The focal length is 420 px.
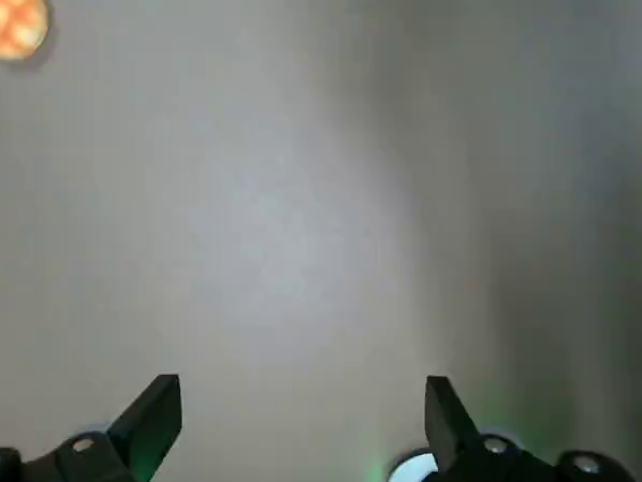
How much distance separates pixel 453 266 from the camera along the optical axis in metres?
0.57

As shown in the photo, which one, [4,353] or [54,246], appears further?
[4,353]

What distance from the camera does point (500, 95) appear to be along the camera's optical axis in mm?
505

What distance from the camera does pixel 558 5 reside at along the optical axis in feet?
1.56

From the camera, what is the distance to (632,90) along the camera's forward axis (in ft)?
1.65

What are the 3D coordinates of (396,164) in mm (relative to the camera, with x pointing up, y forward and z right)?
(97, 530, 96)

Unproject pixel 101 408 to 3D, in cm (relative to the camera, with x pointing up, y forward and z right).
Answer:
(-25.9, 63.9, -33.9)

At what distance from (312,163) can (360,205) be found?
8.2 cm

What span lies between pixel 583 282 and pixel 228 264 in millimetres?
498

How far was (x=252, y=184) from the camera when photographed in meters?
0.54

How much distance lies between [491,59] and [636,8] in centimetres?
17.0

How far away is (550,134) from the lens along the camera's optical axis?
0.52 meters

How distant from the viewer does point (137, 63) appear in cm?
49.5

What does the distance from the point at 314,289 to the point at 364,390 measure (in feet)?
0.61

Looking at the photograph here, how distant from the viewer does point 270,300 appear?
1.922 feet

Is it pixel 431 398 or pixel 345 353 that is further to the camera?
pixel 345 353

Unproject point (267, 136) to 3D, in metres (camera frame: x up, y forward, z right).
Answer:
(0.129, 0.520, -0.066)

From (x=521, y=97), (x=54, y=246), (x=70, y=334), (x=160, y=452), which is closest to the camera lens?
(x=160, y=452)

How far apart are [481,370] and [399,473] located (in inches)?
8.31

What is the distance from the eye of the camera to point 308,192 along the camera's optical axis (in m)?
0.54

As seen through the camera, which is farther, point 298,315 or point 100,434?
point 298,315

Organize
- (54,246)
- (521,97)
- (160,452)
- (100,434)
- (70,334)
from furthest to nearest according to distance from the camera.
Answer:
(70,334) > (54,246) > (521,97) > (160,452) > (100,434)

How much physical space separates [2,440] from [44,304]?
0.854 ft
